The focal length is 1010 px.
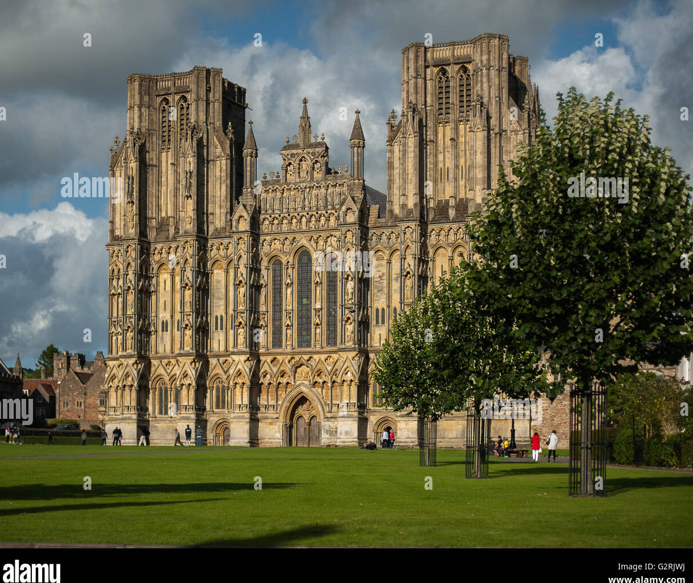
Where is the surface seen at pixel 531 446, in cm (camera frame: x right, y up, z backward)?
(1356, -1141, -7425)

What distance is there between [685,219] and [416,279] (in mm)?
51390

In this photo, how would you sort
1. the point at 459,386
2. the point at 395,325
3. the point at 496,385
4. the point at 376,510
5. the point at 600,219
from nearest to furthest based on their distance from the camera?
1. the point at 376,510
2. the point at 600,219
3. the point at 496,385
4. the point at 459,386
5. the point at 395,325

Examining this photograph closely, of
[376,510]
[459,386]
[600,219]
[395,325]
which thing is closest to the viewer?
[376,510]

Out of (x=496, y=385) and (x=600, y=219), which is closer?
(x=600, y=219)

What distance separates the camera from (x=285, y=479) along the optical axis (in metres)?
35.0

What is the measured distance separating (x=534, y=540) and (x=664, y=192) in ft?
45.8

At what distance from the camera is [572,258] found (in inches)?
1088

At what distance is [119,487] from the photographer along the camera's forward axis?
29.3 meters

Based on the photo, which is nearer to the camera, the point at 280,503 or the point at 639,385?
the point at 280,503

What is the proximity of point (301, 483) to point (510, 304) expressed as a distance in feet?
30.7

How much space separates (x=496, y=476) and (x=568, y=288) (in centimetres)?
1395

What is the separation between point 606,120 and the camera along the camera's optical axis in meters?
29.0

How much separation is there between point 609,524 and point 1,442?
58300 mm

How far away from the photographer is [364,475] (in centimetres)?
3774

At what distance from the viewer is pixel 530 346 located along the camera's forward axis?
29034mm

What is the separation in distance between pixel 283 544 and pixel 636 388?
128 ft

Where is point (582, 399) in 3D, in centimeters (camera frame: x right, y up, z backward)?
(677, -308, -2896)

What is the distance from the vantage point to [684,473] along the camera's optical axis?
3987cm

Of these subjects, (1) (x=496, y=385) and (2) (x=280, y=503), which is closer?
(2) (x=280, y=503)

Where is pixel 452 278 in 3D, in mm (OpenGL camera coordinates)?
(4734, 569, -45042)
